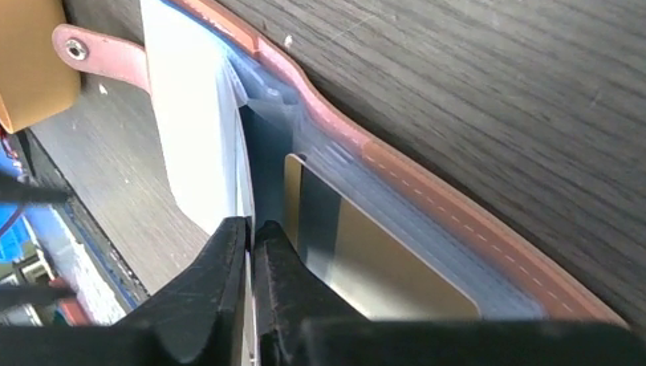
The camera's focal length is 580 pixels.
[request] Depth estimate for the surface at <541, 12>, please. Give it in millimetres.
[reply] ~84 mm
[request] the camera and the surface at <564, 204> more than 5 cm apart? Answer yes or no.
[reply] Yes
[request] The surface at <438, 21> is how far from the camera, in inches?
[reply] ~4 in
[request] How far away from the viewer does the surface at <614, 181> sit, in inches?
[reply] ~3 in
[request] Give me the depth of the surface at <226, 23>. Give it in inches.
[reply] ~6 in
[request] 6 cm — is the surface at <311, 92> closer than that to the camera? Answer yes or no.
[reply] No
